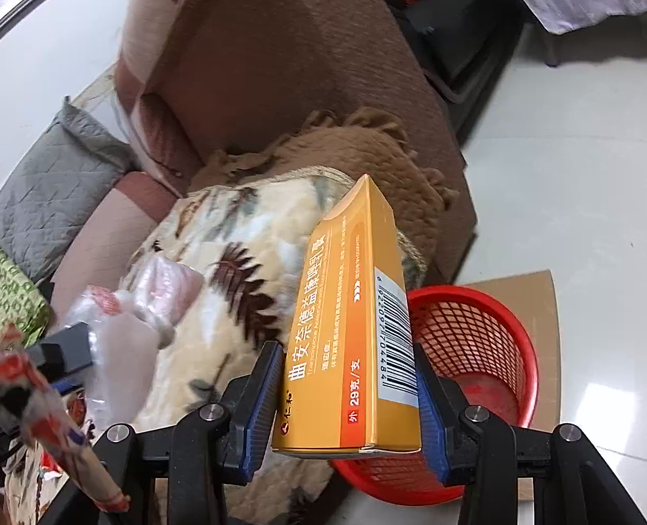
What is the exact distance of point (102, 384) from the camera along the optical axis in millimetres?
96

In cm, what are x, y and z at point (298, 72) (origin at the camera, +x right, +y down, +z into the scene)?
(-4.1, -28.3, 42.5)

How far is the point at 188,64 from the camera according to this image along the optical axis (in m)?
0.581

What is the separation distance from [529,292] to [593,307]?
0.621 feet

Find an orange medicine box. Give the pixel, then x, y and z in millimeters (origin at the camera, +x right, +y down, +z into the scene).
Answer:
[357,323], at (10, 18, 96)

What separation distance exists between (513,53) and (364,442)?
1861mm

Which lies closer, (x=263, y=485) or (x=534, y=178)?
(x=263, y=485)

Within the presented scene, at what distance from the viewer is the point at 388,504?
1.443 feet

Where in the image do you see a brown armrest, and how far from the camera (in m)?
(267, 33), 0.392 m

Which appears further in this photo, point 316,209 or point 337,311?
point 316,209

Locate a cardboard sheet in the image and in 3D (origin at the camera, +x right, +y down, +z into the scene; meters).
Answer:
[537,291], at (0.318, 0.043, 0.409)

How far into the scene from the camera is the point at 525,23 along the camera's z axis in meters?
1.366

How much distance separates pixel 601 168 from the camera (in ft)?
1.898

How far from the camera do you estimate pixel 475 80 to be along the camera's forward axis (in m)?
0.877

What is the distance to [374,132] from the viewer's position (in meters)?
0.405

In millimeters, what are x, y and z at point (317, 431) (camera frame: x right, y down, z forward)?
(-2, 47, 82)

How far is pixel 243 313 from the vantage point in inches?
12.77

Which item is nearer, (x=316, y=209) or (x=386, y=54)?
(x=316, y=209)

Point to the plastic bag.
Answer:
(134, 323)

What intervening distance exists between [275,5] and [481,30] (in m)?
0.987

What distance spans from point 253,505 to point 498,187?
87.4 centimetres
